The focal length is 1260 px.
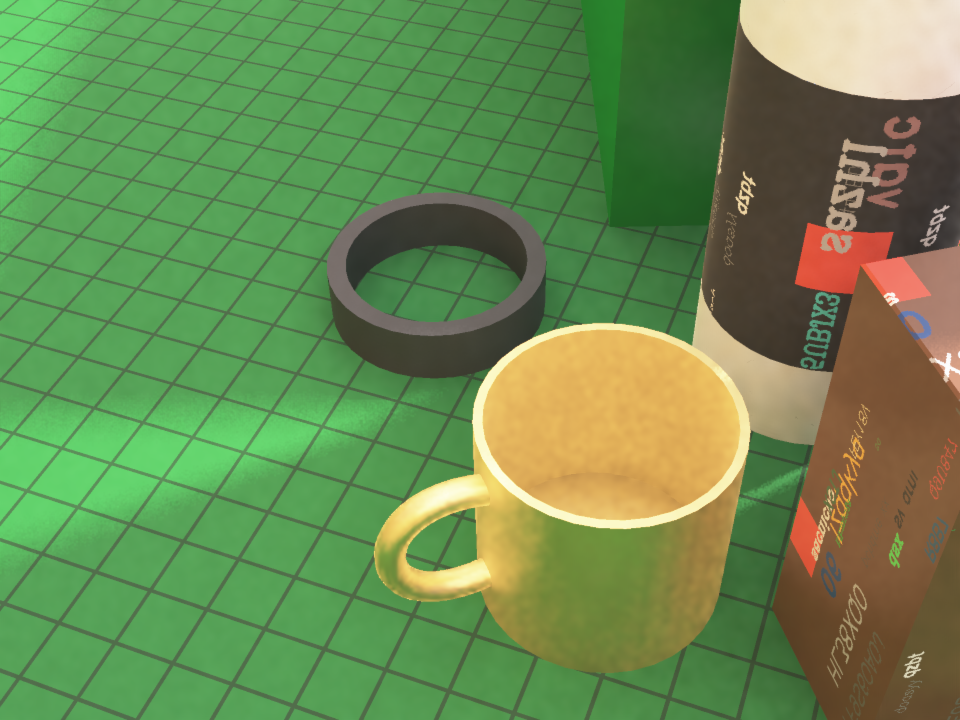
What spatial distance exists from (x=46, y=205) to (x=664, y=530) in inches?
14.52

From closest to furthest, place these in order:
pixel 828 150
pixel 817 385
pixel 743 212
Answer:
pixel 828 150 → pixel 743 212 → pixel 817 385

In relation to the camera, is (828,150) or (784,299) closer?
(828,150)

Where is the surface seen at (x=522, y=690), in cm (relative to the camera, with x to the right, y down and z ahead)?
(1.4, 10.8, 40.9)

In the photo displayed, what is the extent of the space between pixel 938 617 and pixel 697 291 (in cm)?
23.7

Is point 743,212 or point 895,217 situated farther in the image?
point 743,212

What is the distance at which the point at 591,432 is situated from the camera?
452 mm

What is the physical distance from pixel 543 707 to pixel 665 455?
10.0cm

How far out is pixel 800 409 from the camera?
46.8 cm

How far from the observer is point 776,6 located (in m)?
0.38

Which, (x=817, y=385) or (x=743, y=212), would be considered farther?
(x=817, y=385)

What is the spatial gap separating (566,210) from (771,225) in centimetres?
17.6

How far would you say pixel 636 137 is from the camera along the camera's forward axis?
541 millimetres

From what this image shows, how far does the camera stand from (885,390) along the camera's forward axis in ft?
1.05

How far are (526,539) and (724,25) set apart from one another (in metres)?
0.24

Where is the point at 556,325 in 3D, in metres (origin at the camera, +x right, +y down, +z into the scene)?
(0.032, -0.015, 0.530)

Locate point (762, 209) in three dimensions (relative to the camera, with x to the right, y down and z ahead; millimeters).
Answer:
(95, -50, 420)

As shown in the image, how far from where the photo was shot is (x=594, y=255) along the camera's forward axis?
1.843ft

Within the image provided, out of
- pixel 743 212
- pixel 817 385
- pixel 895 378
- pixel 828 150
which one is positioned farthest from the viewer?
pixel 817 385

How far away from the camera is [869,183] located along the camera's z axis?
0.39 m

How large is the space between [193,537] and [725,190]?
0.23m

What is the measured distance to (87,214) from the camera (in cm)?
58.9

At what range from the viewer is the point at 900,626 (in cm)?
33.6
